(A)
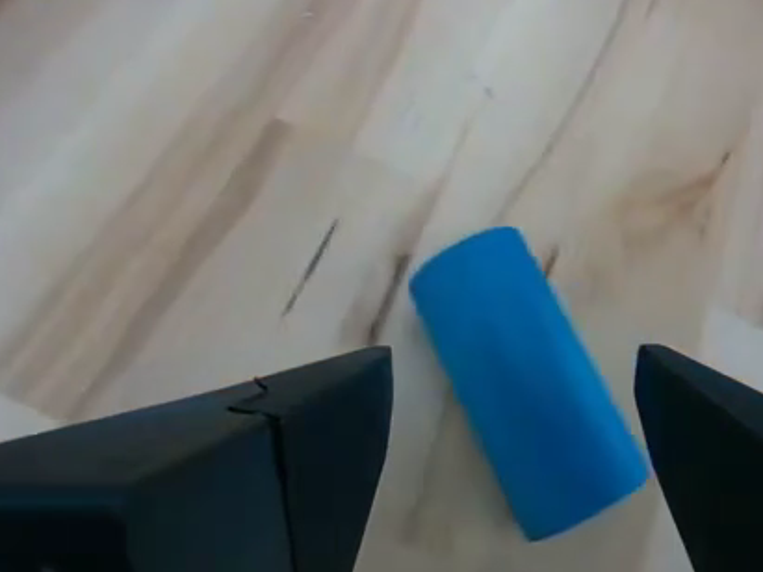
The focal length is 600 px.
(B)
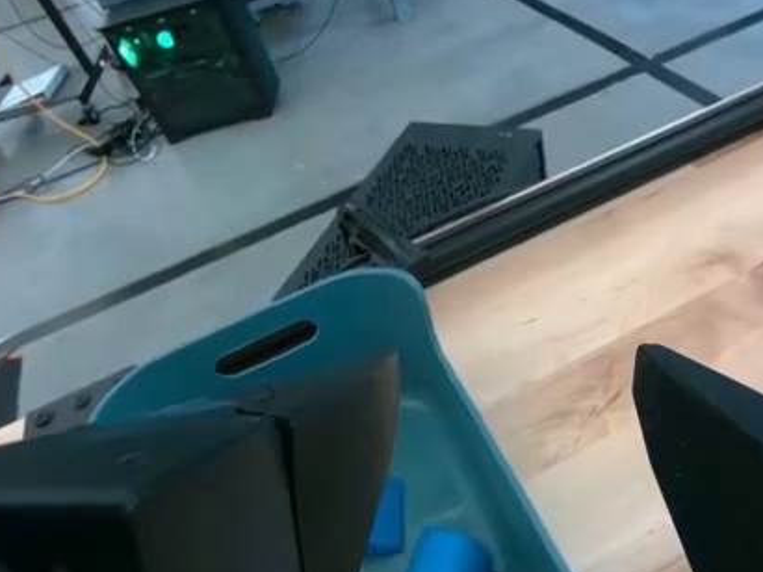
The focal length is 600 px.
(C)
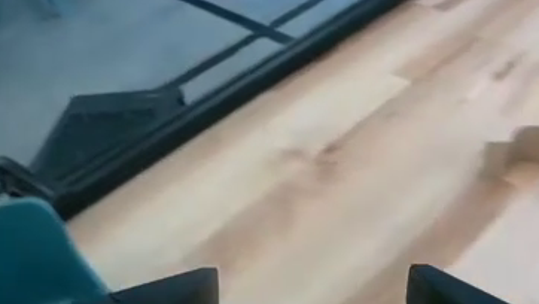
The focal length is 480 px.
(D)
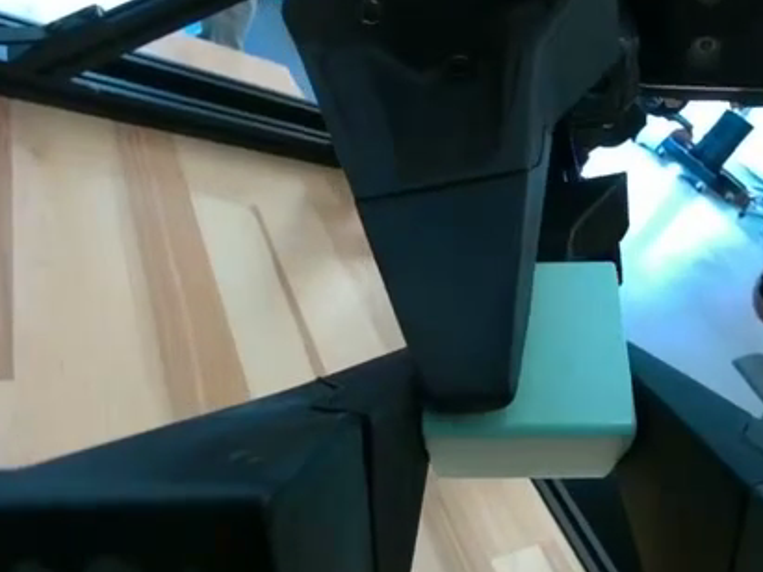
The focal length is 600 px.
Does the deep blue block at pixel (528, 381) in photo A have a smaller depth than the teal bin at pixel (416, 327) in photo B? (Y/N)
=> Y
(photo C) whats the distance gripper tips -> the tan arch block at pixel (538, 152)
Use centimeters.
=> 28.0 cm
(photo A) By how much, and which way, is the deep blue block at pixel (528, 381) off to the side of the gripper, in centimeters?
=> right: 0.4 cm
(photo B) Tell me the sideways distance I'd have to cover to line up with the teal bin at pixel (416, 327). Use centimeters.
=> left: 3.0 cm
